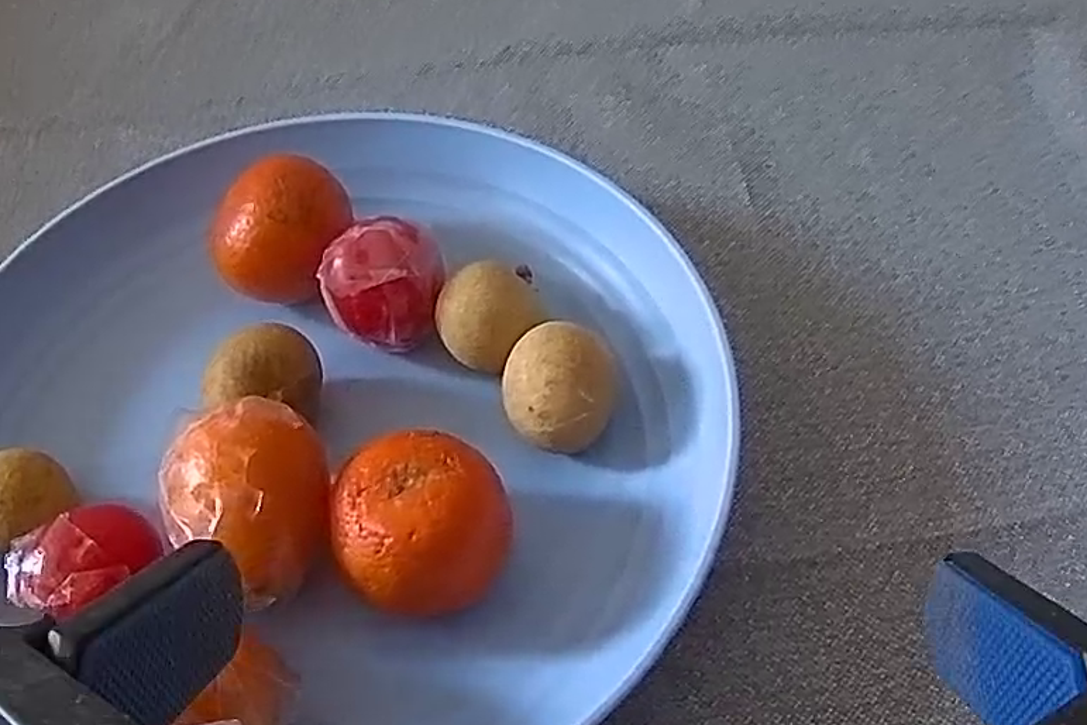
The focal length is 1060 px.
Q: Which half of the picture would contain the part of the plate near x=82, y=350, right or left, after a flip that keeps the left and right edges where they are?
A: Left.
Q: A puck slides from the plate near x=82, y=350 horizontally toward the left border of the image. Will it go over the image's central vertical line?
A: No.
